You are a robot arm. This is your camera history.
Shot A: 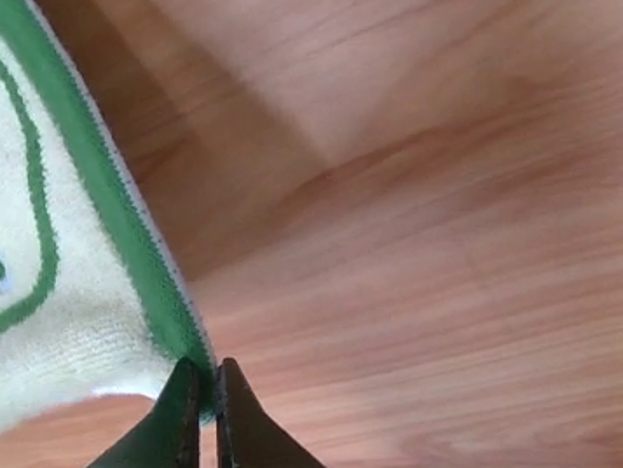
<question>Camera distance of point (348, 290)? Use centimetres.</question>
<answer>17.9 centimeters.</answer>
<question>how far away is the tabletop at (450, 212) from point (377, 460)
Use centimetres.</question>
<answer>9.3 centimeters.</answer>
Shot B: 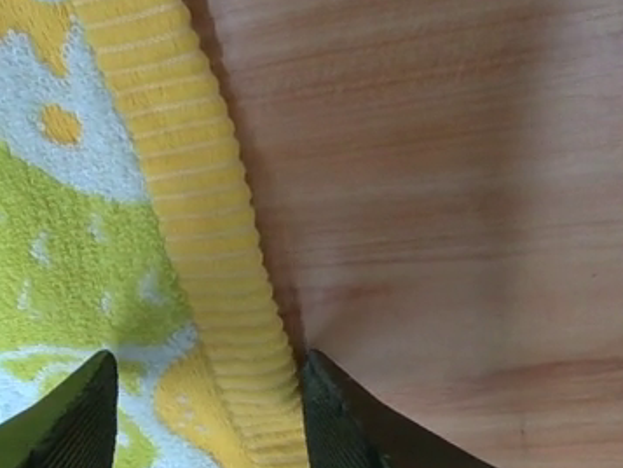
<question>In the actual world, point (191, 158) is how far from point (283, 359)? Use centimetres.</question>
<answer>4.8 centimeters.</answer>
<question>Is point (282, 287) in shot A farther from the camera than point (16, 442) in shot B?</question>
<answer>Yes.</answer>
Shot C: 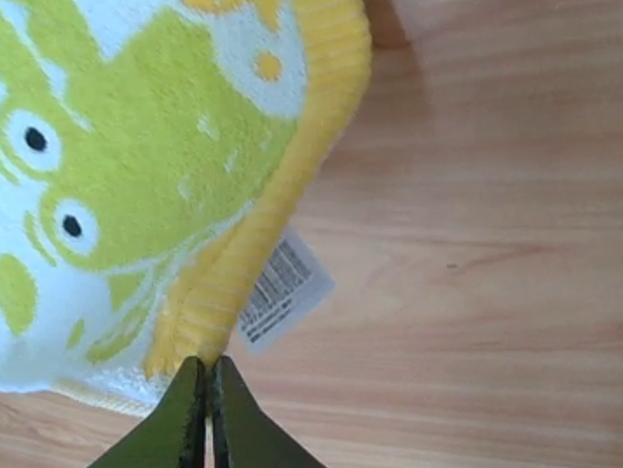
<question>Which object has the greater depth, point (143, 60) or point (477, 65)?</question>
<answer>Point (143, 60).</answer>
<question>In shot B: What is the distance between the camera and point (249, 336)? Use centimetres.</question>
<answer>13.9 centimeters.</answer>
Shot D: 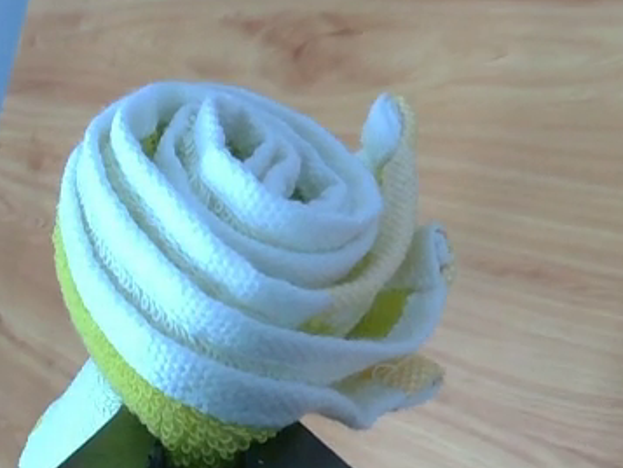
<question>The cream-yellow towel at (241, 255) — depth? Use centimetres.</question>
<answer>8.9 centimeters.</answer>
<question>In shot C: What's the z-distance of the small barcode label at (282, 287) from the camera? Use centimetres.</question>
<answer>22.0 centimeters.</answer>
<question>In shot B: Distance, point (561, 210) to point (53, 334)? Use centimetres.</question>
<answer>10.8 centimeters.</answer>
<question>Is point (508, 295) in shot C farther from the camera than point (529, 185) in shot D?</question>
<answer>No.</answer>
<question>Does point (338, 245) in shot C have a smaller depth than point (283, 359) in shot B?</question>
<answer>No.</answer>
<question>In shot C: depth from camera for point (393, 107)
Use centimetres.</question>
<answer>18.8 centimeters.</answer>
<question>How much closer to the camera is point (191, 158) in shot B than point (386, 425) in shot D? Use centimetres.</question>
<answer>27.0 centimeters.</answer>
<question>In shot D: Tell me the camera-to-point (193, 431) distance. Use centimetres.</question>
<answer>8.9 centimeters.</answer>
